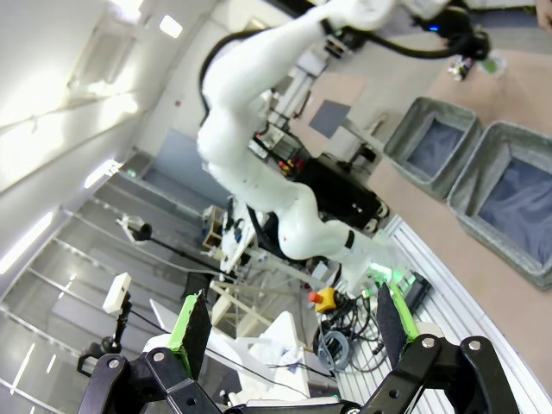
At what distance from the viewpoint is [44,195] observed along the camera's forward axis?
2.637 m

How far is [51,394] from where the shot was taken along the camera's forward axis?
172.9 centimetres

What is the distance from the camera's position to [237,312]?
8.456ft

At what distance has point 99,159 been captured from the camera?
156.64 inches

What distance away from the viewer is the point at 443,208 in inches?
27.03

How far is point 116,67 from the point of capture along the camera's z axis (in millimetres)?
2750

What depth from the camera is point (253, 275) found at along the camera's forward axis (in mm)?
3469

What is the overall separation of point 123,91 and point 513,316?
4.277 metres

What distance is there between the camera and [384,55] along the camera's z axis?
352.3cm

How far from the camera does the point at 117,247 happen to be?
360.7 cm

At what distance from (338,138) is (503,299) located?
118.14 inches

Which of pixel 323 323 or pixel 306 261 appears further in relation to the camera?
pixel 306 261

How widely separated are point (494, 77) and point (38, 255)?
3.716m

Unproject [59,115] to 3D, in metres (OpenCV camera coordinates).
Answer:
(-1.834, -0.854, 2.150)

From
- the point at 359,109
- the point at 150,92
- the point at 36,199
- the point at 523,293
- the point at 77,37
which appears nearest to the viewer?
the point at 523,293

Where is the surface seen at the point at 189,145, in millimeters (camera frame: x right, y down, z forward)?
(-1521, -1247, 5384)

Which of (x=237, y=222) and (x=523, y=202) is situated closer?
(x=523, y=202)

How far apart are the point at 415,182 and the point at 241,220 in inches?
72.75

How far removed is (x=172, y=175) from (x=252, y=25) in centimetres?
334.8

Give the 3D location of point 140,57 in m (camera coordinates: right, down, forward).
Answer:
(-1.708, -2.002, 3.407)

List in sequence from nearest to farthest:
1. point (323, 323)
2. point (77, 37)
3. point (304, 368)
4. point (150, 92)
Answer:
point (304, 368) → point (323, 323) → point (77, 37) → point (150, 92)

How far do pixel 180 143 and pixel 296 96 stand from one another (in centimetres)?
246.7

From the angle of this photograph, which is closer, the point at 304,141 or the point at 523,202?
the point at 523,202
